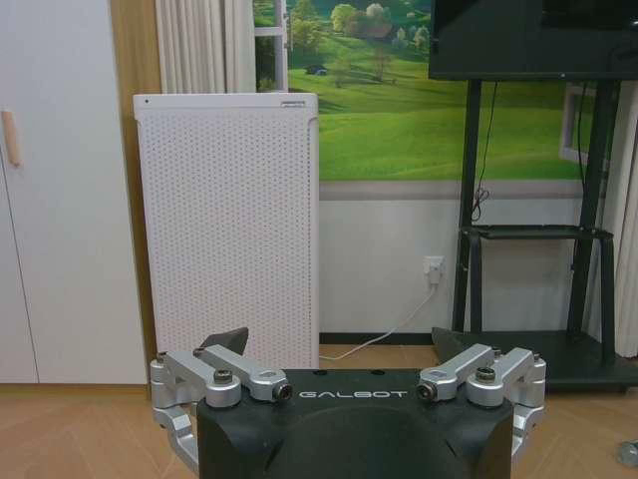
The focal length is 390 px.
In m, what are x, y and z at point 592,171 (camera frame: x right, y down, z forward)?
(1.101, -0.301, 1.575)

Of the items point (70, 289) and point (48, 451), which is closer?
point (48, 451)

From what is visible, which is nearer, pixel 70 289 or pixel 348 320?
pixel 70 289

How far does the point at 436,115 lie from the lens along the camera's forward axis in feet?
5.422

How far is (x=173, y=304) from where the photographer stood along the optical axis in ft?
4.301

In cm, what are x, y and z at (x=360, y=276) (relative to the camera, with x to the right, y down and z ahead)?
(18.2, 14.5, 181.4)

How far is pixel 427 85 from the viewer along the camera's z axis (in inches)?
64.05

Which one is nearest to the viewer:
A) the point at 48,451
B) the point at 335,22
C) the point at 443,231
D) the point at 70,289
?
the point at 48,451

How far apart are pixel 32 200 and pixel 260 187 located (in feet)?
2.509

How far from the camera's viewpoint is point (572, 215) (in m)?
1.728

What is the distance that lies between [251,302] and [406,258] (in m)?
0.799

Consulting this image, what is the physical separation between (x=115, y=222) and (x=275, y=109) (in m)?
0.644

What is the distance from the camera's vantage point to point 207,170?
121.2 centimetres

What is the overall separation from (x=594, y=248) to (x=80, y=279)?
2041 millimetres

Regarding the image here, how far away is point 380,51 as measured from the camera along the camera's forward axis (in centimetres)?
160.6

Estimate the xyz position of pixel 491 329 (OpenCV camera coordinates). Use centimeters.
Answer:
(80.7, 39.8, 184.6)

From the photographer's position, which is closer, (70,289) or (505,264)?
(70,289)

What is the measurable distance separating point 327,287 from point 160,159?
0.918m

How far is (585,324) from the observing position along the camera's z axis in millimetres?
1787

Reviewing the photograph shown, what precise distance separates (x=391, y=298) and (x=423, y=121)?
2.631ft

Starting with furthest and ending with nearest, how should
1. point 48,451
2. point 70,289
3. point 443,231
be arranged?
point 443,231, point 70,289, point 48,451

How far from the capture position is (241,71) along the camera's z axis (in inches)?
58.46

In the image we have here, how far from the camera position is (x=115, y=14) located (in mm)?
1185
